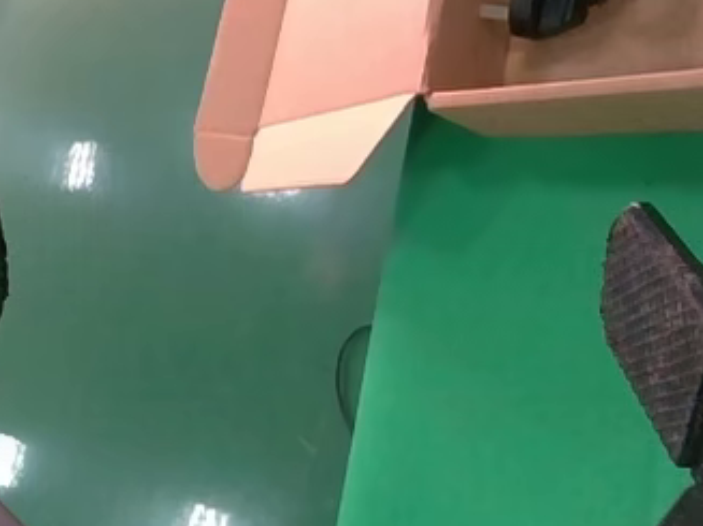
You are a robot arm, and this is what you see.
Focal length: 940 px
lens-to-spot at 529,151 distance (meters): 0.392
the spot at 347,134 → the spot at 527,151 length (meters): 0.081
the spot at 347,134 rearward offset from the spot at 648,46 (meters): 0.059
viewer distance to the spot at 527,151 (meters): 0.392
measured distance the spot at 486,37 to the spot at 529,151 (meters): 0.052
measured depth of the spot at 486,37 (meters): 0.396
